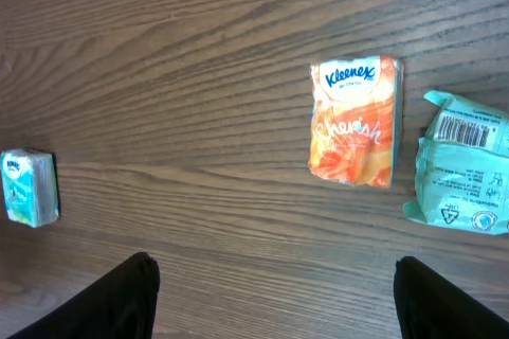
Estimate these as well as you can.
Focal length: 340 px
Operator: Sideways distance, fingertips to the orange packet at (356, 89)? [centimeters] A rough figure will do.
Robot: right 4 centimeters
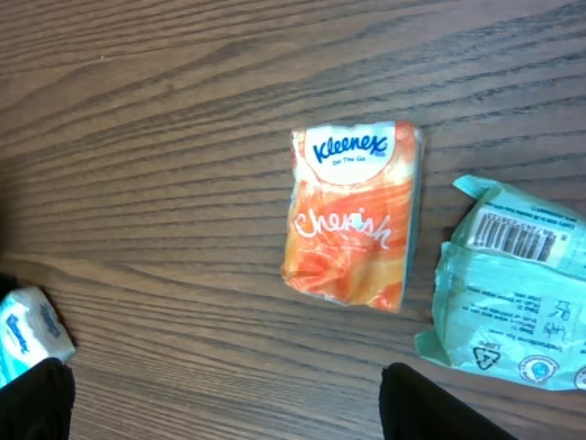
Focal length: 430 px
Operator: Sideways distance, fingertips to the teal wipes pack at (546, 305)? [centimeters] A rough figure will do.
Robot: right 11 centimeters
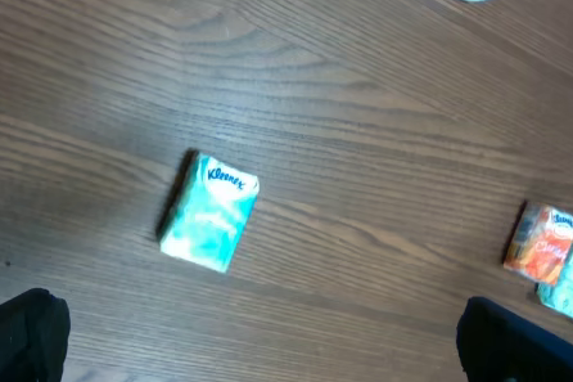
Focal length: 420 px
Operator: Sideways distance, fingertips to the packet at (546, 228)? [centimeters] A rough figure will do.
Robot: right 29 centimeters
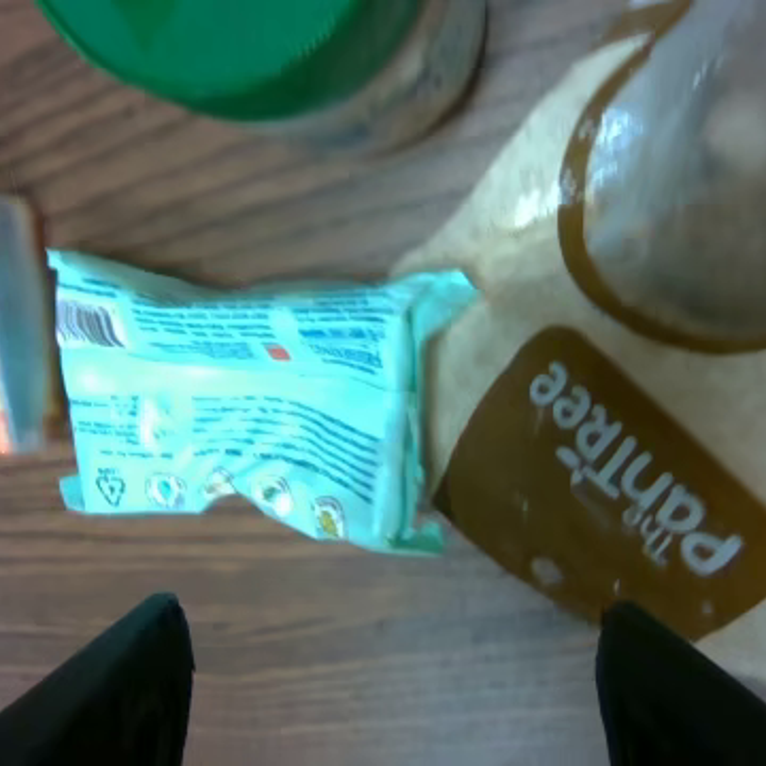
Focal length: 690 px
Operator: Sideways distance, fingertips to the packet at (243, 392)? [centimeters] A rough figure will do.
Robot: left 4 centimeters
